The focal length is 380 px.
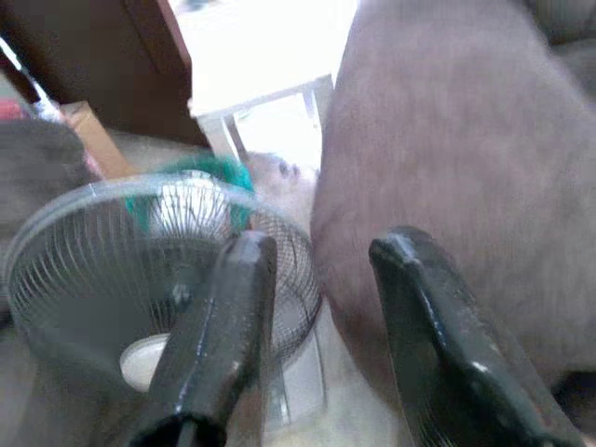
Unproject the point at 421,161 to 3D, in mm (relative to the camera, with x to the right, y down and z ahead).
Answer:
(83, -41, 254)

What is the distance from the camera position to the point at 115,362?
39.5 centimetres

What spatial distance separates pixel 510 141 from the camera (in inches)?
9.82

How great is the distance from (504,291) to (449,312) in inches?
7.27

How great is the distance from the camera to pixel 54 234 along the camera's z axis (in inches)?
14.96

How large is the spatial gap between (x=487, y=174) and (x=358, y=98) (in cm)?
13.6

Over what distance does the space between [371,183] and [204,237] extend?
23.0 centimetres

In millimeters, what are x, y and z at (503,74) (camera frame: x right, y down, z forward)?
(165, -118, 301)

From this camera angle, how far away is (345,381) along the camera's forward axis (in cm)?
75.7

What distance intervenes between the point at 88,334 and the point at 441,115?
40.3 centimetres

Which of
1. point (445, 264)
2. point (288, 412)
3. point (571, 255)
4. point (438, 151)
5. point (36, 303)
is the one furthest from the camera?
point (288, 412)

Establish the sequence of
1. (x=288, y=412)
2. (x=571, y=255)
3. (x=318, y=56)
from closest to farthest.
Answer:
(x=571, y=255) → (x=288, y=412) → (x=318, y=56)

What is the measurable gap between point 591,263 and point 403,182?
116mm

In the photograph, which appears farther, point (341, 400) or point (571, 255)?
point (341, 400)

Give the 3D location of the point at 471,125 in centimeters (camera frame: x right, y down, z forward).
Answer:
(12.1, -6.7, 26.2)

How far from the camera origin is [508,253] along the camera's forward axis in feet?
0.710

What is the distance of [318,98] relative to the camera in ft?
3.030

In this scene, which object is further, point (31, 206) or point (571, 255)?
point (31, 206)

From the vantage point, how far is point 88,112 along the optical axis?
0.868 m

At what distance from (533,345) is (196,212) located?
331 mm

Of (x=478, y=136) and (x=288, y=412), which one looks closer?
(x=478, y=136)

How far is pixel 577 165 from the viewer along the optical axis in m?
0.239

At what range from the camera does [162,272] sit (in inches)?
16.32
